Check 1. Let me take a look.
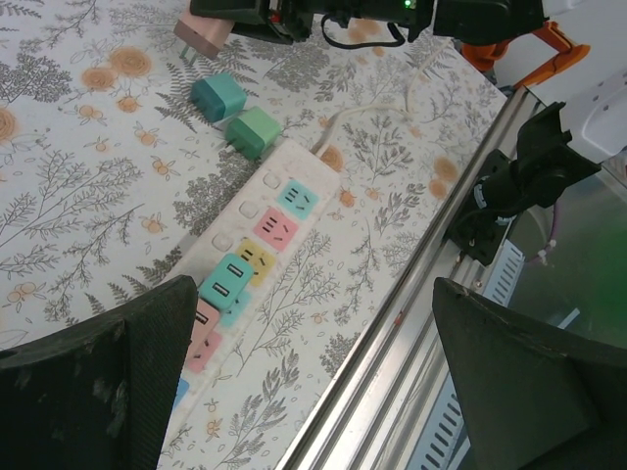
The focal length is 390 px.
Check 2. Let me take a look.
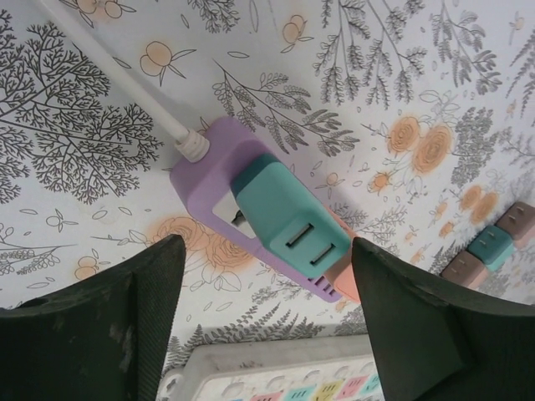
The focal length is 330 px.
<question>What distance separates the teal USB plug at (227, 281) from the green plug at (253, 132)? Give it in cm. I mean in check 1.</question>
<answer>18.5 cm</answer>
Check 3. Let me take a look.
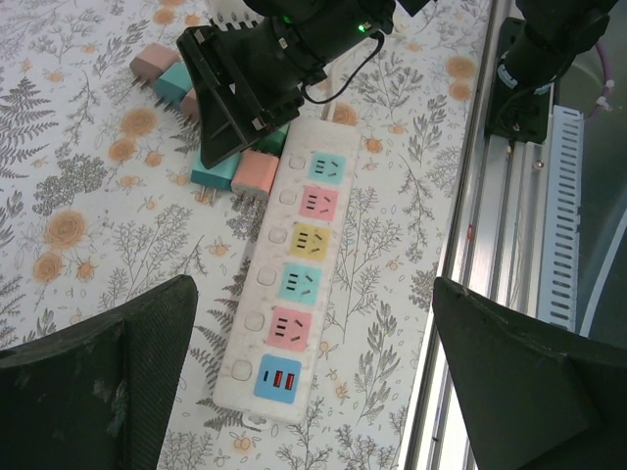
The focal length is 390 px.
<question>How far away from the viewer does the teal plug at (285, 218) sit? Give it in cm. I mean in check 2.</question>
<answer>12.2 cm</answer>
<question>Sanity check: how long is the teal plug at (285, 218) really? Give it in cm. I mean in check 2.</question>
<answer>5.7 cm</answer>
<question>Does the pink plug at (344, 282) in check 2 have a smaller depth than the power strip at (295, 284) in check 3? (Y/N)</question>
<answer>Y</answer>
